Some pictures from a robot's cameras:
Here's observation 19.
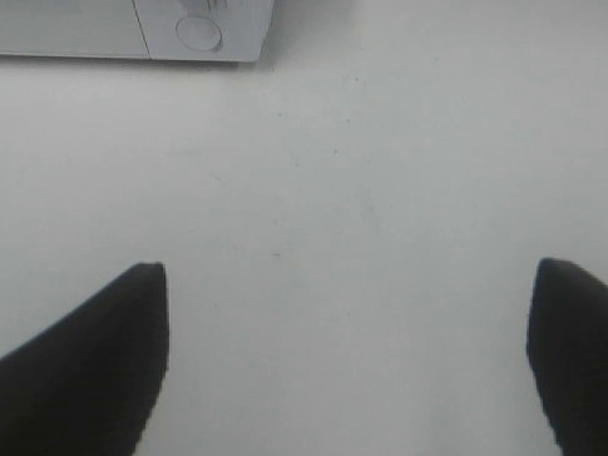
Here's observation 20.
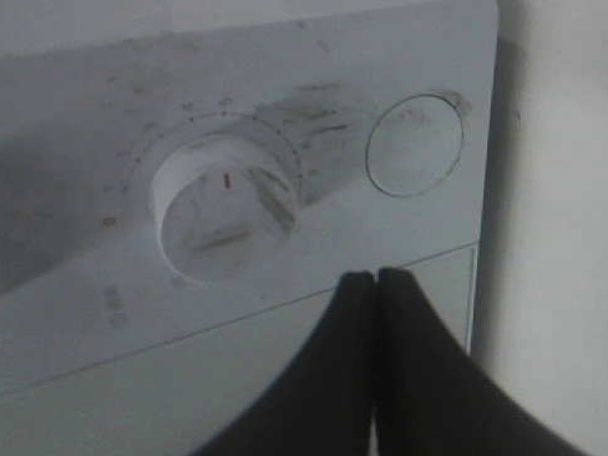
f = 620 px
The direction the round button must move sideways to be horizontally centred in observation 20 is left.
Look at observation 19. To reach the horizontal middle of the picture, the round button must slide right.
